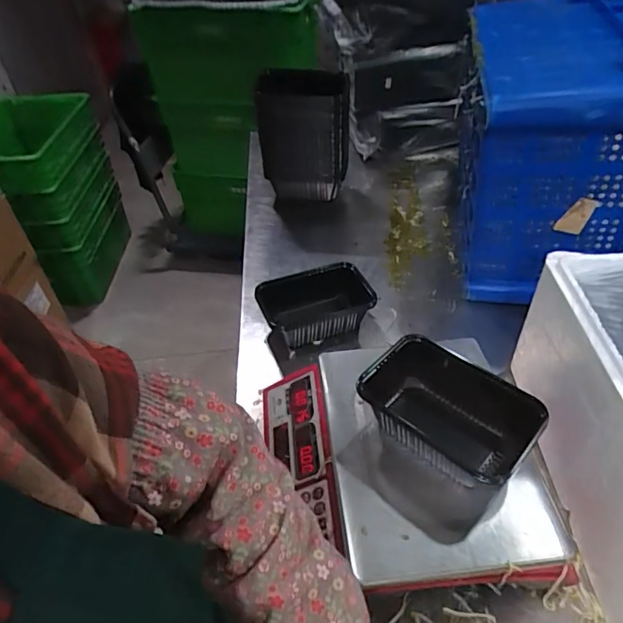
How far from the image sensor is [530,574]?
49.4 centimetres

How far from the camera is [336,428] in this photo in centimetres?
60.2

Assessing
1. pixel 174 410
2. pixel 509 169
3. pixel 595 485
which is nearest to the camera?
pixel 174 410

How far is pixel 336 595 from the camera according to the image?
0.37 meters

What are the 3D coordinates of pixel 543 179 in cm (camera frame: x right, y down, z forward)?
(34.0, -19.4, 72.5)

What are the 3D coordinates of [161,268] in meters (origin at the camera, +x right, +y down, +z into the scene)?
(-0.670, -0.192, 2.213)

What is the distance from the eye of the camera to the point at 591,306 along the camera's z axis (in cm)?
55.9

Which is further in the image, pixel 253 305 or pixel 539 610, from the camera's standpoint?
pixel 253 305

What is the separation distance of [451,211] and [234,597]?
3.251 ft

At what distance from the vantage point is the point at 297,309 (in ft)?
2.87

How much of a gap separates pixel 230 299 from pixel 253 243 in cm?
115.7

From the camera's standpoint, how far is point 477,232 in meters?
0.82

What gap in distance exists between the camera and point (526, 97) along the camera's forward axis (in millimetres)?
665

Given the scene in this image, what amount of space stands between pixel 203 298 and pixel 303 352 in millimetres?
1454

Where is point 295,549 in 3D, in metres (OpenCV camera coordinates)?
(-0.012, 0.181, 0.378)

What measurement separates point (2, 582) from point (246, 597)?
18.9 centimetres

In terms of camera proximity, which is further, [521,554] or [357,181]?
[357,181]

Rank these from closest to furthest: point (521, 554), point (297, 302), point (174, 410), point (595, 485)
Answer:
point (174, 410) → point (521, 554) → point (595, 485) → point (297, 302)

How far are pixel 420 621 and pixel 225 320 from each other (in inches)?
68.61

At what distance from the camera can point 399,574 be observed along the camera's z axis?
47.2 cm

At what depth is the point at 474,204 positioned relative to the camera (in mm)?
790

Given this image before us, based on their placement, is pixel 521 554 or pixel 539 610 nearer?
pixel 521 554

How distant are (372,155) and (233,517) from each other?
3.585ft
